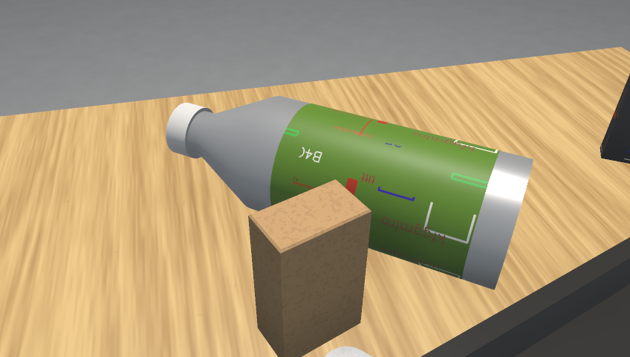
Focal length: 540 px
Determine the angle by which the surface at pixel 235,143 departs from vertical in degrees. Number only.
35
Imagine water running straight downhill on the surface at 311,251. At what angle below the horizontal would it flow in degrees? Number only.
90
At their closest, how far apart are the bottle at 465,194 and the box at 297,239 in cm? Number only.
1.7
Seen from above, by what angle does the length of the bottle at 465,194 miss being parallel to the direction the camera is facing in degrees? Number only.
65
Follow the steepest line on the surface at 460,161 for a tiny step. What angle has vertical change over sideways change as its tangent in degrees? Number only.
11
